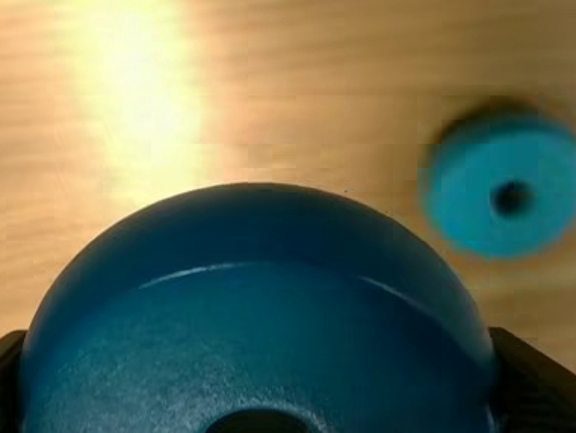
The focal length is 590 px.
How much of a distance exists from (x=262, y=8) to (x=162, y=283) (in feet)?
0.522

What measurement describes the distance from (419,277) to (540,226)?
18.6cm

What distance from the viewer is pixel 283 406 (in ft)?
0.248

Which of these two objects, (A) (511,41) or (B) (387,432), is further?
(A) (511,41)

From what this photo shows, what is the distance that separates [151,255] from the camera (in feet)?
0.233

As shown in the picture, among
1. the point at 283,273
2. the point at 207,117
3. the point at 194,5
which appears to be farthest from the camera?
the point at 207,117

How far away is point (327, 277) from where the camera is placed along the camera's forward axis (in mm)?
69

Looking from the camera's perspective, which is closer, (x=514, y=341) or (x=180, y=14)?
(x=514, y=341)

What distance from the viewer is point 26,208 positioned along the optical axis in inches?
9.51

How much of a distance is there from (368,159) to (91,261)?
0.580ft

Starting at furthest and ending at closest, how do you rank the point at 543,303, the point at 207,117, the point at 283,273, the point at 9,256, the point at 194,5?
the point at 543,303
the point at 9,256
the point at 207,117
the point at 194,5
the point at 283,273

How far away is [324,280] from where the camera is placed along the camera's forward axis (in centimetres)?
6.9

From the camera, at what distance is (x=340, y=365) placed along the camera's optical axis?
0.240 feet

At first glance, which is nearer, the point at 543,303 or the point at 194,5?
the point at 194,5

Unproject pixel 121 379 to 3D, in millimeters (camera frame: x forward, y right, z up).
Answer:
(73, -20, -20)

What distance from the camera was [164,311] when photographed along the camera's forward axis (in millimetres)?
69

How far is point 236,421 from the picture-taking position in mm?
81

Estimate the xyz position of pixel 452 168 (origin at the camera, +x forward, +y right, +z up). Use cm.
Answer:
(22.6, 6.2, 1.8)

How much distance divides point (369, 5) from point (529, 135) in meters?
0.076

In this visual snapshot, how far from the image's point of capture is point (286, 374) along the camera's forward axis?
0.073m

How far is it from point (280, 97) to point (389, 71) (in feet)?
0.138

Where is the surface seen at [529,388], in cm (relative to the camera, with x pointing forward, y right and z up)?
(7.3, 2.8, -2.0)
